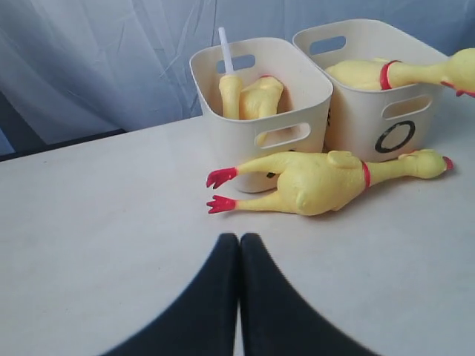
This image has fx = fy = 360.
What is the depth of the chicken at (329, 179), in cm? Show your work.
Physical span: about 7.8 cm
Opposite edges: (329, 152), (330, 210)
Span in pixels = sqrt((330 - 329)^2 + (210 - 152)^2) = 58 px
Distance from the camera = focal length * physical span / span in pixels = 360 * 7.8 / 58 = 48.4 cm
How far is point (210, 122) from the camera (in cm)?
53.5
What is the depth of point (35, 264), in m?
0.500
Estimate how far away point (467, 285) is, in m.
0.422
